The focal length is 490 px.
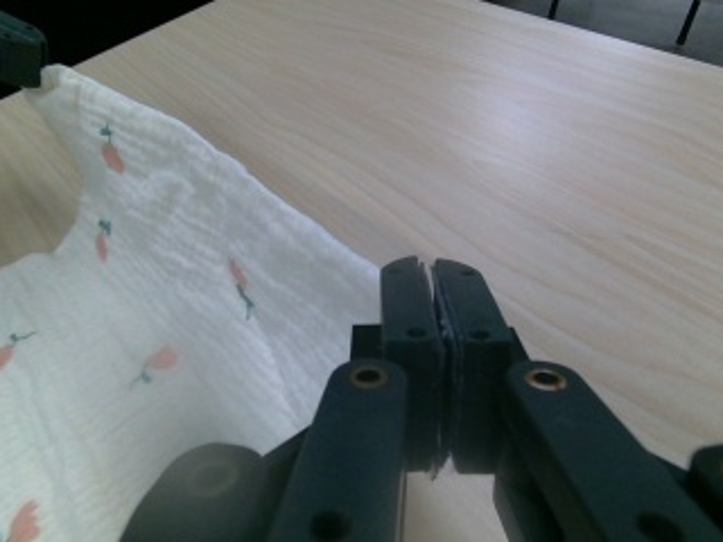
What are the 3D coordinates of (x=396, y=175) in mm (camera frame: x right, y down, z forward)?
(22, -60, 308)

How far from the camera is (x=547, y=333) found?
220 mm

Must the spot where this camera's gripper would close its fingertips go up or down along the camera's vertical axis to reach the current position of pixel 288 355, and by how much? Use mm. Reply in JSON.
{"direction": "down", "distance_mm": 30}

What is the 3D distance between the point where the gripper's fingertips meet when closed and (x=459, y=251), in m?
0.154

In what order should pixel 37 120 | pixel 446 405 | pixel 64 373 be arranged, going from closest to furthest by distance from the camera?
pixel 446 405 < pixel 64 373 < pixel 37 120

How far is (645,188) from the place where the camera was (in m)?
0.264

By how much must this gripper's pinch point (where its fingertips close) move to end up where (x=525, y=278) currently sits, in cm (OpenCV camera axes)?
(6.8, -0.2, 12.9)

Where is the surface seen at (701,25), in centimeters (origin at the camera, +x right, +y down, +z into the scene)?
(107.0, -77.2, 148.5)

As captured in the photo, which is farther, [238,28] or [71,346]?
[238,28]

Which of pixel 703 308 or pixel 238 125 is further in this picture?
pixel 238 125

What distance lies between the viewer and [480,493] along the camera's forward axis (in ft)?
0.599

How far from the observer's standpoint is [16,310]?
11.48 inches

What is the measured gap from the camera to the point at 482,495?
18.2 cm

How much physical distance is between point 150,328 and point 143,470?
76 millimetres

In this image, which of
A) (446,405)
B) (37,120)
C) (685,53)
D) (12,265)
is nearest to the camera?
(446,405)

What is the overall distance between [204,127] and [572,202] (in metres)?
0.276

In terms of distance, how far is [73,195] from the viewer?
0.357m

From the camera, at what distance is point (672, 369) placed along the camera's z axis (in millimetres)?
199

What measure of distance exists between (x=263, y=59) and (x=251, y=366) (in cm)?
31.6

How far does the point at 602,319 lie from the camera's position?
219mm

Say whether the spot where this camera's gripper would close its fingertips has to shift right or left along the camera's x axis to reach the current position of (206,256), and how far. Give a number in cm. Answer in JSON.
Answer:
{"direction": "left", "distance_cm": 9.0}

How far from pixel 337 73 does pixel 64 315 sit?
26.6 cm

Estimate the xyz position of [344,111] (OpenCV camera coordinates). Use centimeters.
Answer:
(-1.2, -11.8, 36.5)

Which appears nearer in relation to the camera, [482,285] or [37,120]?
[482,285]

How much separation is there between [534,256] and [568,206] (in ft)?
0.137

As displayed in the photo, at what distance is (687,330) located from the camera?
0.681ft
